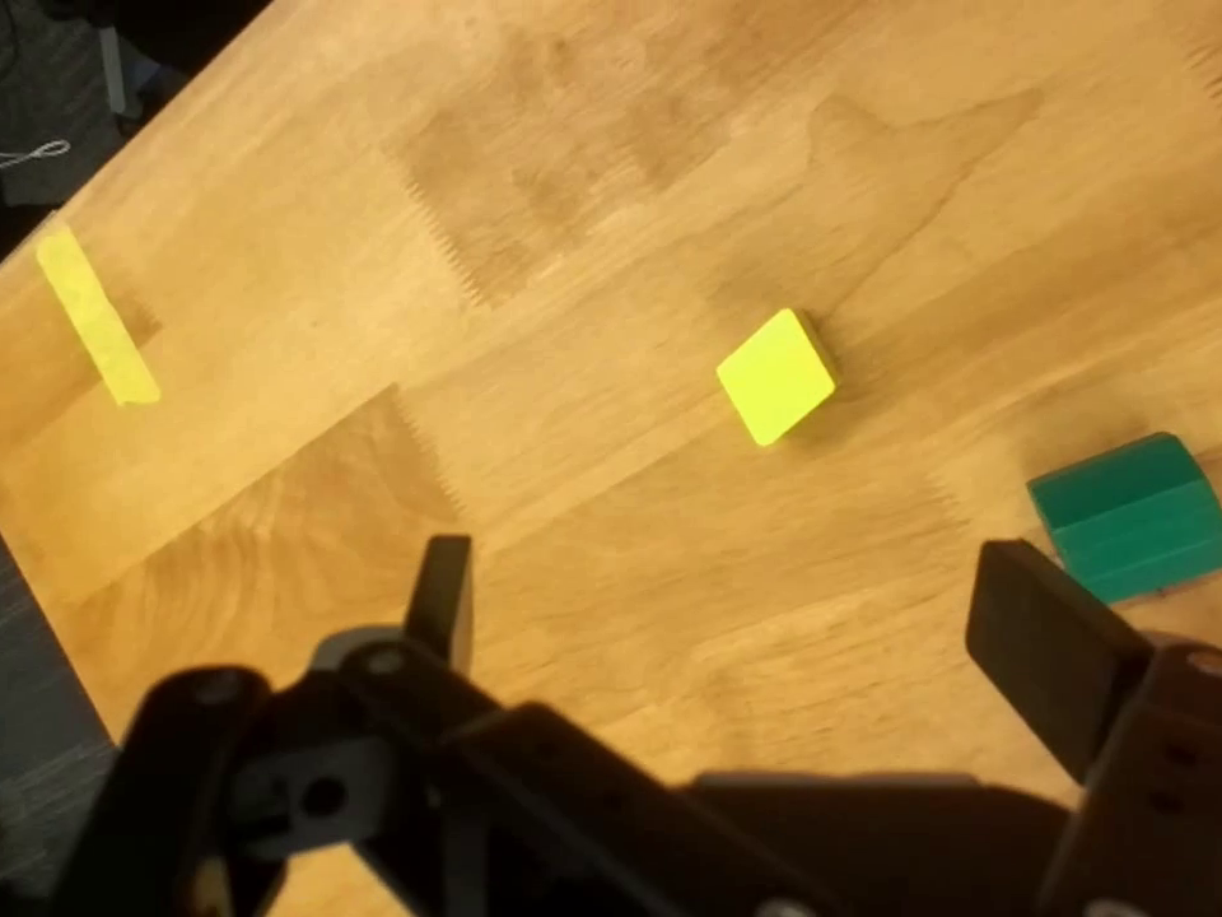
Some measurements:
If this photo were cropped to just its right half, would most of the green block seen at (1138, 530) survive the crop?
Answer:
yes
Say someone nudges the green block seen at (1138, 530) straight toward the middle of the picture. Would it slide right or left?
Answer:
left
